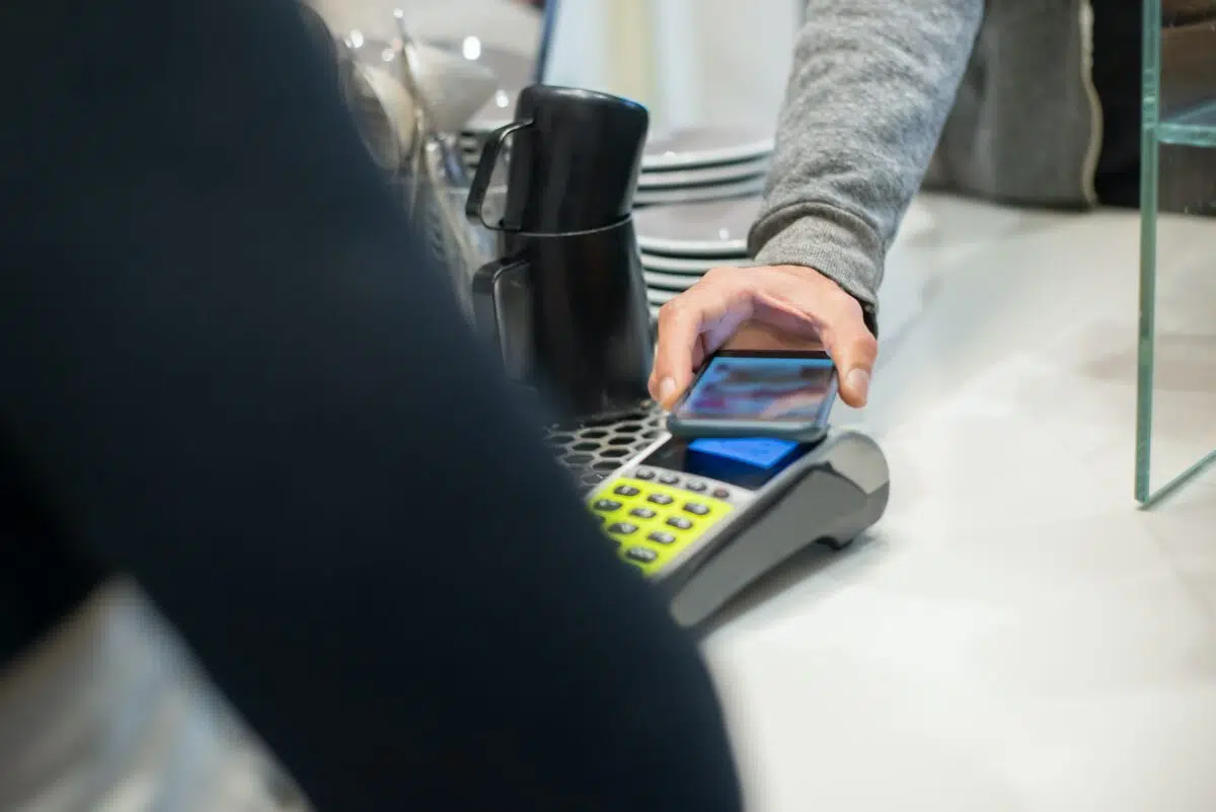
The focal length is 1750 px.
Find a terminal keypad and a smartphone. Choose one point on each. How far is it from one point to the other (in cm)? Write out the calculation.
Terminal keypad: at (657, 514), depth ~ 76.4 cm
Smartphone: at (759, 396), depth ~ 83.5 cm
Difference across the image ~ 7.2 cm
Depth difference = 83.5 - 76.4 = 7.1 cm
Distance = sqrt(difference across the image**2 + depth difference**2) = sqrt(7.2**2 + 7.1**2) = 10.1 cm
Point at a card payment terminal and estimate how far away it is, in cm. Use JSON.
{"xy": [736, 510], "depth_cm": 76.0}
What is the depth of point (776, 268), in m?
0.905
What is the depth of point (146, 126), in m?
0.466
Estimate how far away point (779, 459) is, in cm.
78.4
